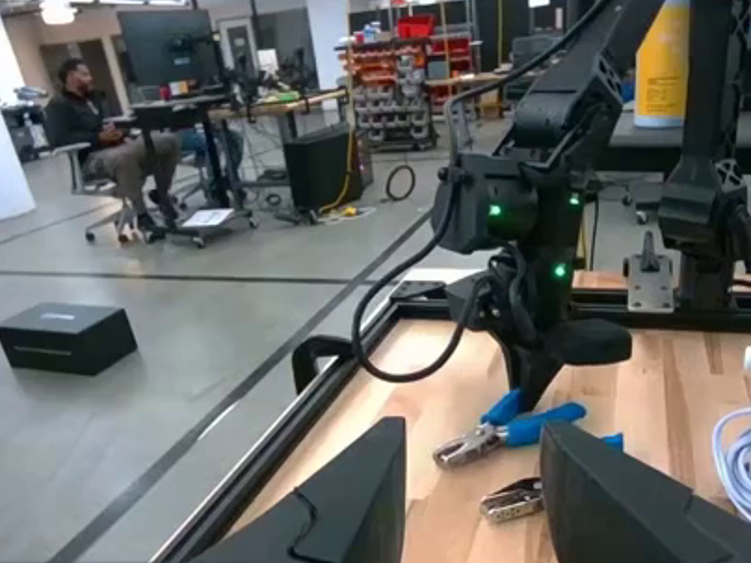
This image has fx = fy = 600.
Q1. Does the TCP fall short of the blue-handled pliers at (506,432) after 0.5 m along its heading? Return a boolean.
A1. False

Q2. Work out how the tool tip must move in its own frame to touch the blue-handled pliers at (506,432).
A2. Right by 0.064 m, then down by 0.196 m, then forward by 0.358 m.

